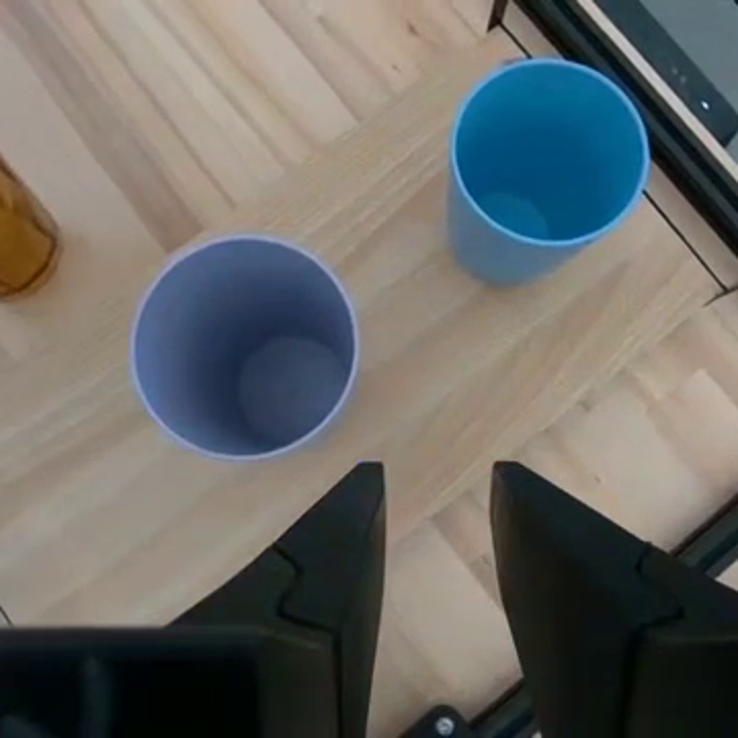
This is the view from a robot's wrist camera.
Q1. If you widened the canvas to add room next to the light blue cup at (550, 167) on the side away from the lavender cup at (242, 351), which edge would you extend, left or right?
Options: right | left
A1. right

Q2. Which way could the lavender cup at (242, 351) slide in the image and risk hitting the light blue cup at (550, 167), right or left?
Options: left | right
A2. right

